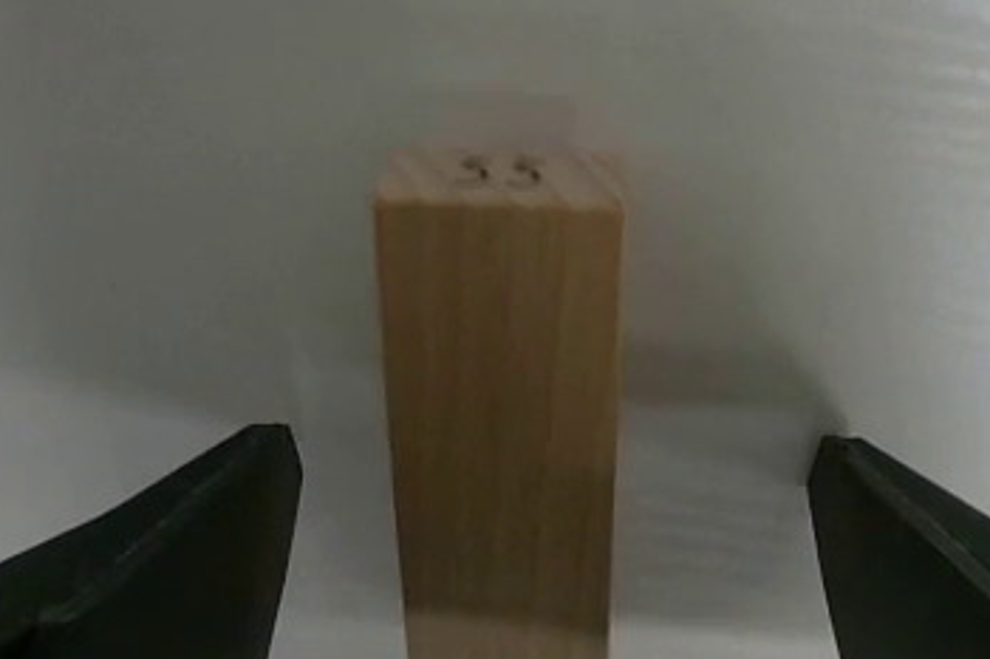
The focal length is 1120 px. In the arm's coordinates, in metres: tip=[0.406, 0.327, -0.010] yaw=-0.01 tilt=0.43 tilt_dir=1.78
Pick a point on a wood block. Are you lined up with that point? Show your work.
Wood block: at (499, 247)
Going straight down, the gripper lands at: (545, 458)
Offset right in the image ≈ -0.002 m
Offset up in the image ≈ 0.040 m
Image right, in the arm's axes = (cos(yaw), sin(yaw)) = (cos(-0.01), sin(-0.01)) = (1.000, -0.010)
Image up, in the arm's axes = (-sin(yaw), cos(yaw)) = (0.010, 1.000)
Move = offset right × image right + offset up × image up = -0.002 × (1.000, -0.010) + 0.040 × (0.010, 1.000) = (-0.002, 0.040) m
New position = tip + move = (0.406, 0.327) + (-0.002, 0.040) = (0.404, 0.367) m
Length of the move = √((-0.002)² + 0.040²) = 0.040 m
Lined up (within 0.02 m)? 0.040 ≥ 0.02, so no
